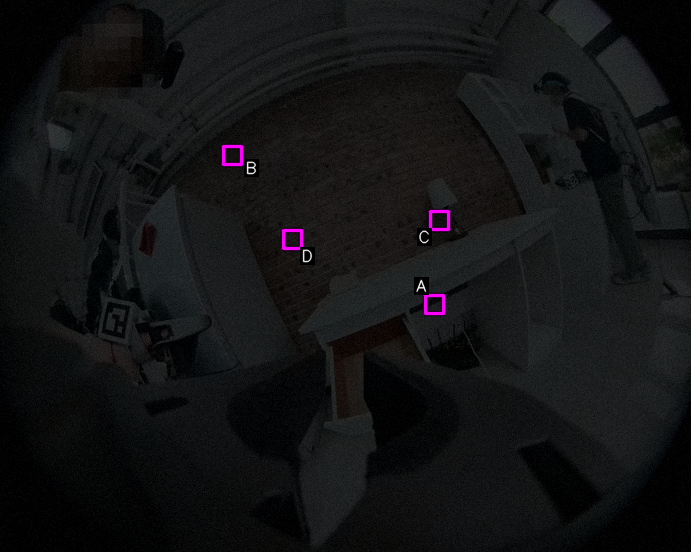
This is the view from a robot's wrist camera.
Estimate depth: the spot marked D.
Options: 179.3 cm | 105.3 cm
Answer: 105.3 cm
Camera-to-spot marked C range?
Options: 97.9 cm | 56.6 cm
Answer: 97.9 cm
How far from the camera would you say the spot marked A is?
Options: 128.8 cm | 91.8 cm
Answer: 91.8 cm
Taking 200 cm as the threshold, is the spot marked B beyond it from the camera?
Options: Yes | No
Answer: No
